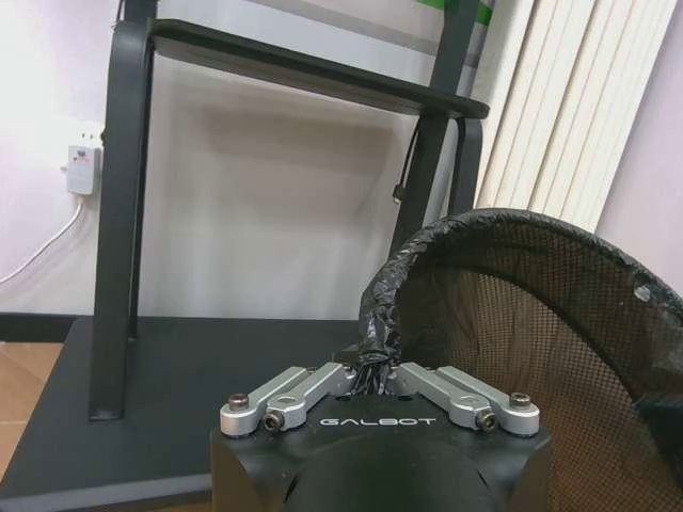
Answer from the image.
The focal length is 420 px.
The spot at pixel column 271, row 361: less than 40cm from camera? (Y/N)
N
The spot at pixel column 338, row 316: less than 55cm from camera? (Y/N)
N
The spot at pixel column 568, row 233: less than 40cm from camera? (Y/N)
Y
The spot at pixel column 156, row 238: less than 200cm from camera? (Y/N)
Y
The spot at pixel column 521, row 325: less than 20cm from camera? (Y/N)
N
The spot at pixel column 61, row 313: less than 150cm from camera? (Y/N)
Y
